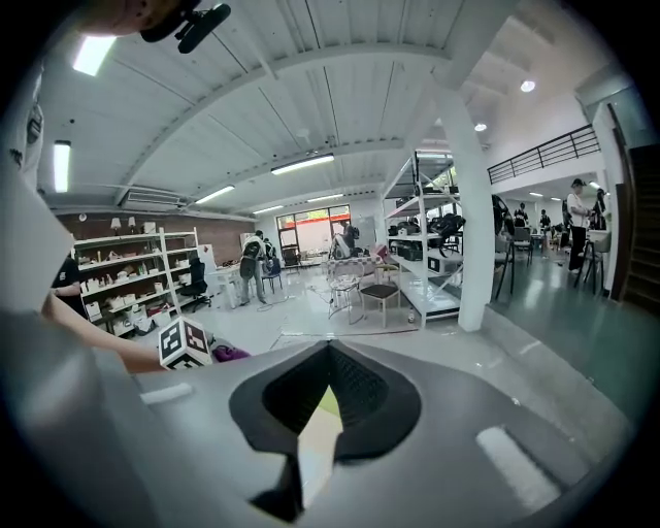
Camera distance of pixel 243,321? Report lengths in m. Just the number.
2.52
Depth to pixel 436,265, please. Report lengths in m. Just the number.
1.60
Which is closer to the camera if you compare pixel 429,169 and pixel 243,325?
pixel 429,169
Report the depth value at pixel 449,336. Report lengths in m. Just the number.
1.49
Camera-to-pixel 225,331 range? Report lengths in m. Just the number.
2.21
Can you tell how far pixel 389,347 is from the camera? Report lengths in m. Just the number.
1.60
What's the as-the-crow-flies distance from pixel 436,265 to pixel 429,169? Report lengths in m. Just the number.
1.19
